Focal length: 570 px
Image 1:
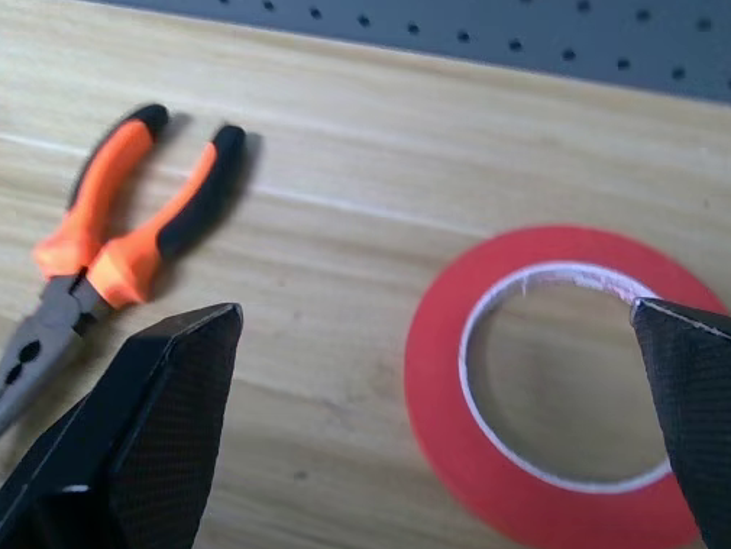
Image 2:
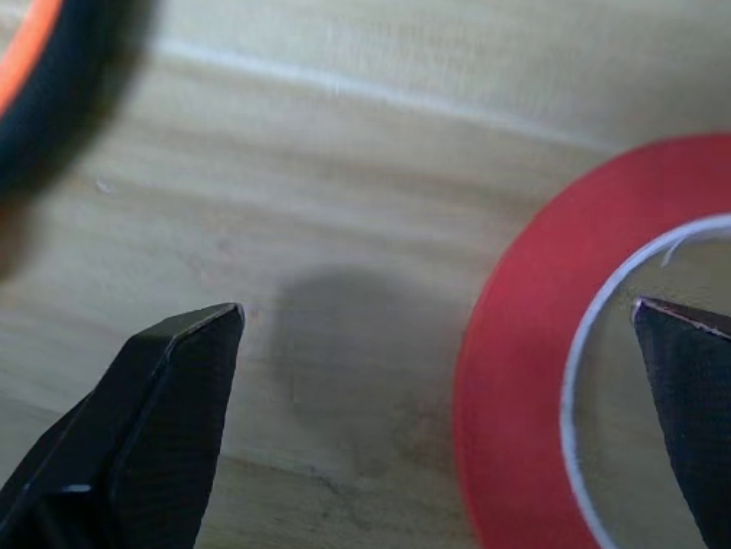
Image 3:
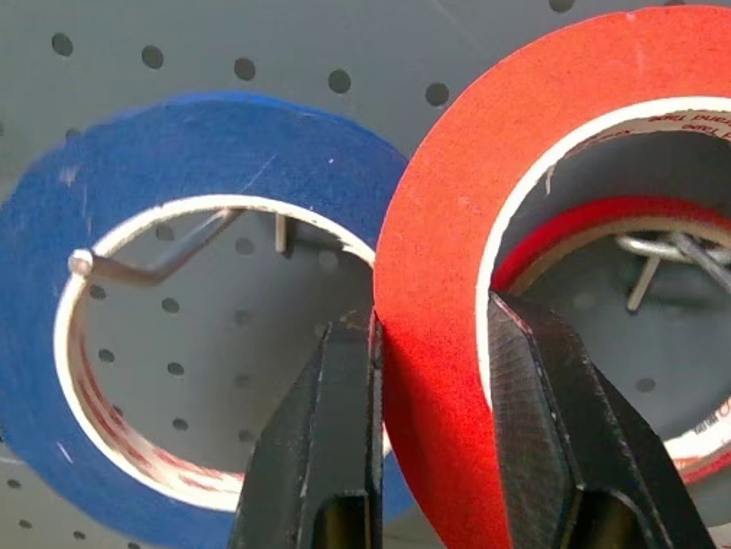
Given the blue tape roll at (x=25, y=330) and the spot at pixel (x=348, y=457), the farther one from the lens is the blue tape roll at (x=25, y=330).
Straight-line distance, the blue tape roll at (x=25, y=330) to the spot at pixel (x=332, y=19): 100 millimeters.
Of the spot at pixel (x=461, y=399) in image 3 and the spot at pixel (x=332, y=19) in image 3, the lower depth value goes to the spot at pixel (x=461, y=399) in image 3.
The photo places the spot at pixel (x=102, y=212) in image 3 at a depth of 118 millimeters.
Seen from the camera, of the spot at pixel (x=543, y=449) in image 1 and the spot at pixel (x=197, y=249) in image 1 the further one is the spot at pixel (x=197, y=249) in image 1.
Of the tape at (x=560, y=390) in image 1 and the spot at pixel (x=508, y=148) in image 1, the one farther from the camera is the spot at pixel (x=508, y=148) in image 1.
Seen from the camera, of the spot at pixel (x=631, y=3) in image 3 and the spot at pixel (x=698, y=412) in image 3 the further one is the spot at pixel (x=698, y=412) in image 3.
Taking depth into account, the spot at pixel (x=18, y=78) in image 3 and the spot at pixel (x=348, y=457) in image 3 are 149 millimeters apart.
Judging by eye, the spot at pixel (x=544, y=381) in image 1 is 189 millimeters from the camera.
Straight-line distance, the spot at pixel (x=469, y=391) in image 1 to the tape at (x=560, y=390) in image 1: 33 millimeters.
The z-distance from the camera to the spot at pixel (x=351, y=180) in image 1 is 237 millimeters.
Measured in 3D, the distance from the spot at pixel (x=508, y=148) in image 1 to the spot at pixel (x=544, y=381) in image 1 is 105 millimeters.
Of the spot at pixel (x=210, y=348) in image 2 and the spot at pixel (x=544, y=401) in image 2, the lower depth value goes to the spot at pixel (x=210, y=348) in image 2.
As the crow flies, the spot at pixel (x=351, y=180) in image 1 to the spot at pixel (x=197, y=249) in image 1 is 68 millimeters.
